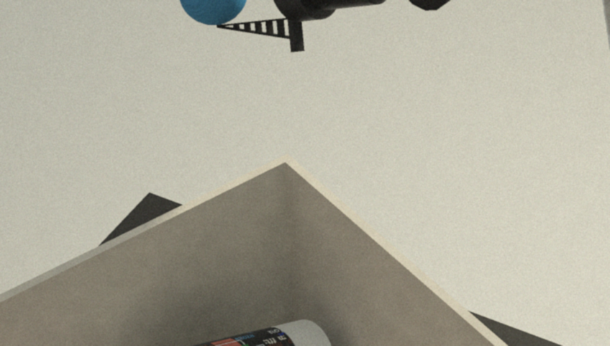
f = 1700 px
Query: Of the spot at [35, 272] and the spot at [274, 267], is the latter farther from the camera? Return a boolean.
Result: False
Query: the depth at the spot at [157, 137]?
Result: 3.27 metres
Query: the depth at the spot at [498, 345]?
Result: 1.39 metres
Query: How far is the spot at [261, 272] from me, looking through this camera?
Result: 1.64 metres
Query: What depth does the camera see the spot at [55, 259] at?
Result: 3.02 metres
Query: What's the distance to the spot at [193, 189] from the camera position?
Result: 3.15 metres
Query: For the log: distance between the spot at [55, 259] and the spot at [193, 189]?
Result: 0.30 metres
